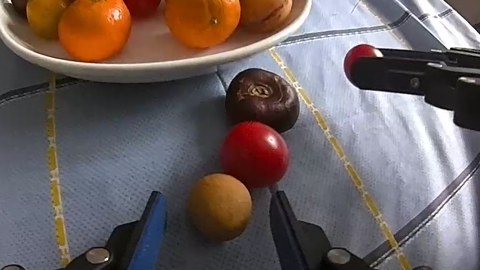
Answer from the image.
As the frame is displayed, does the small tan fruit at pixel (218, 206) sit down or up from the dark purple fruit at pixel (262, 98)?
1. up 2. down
2
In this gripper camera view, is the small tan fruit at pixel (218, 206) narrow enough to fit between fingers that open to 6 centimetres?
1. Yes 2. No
1
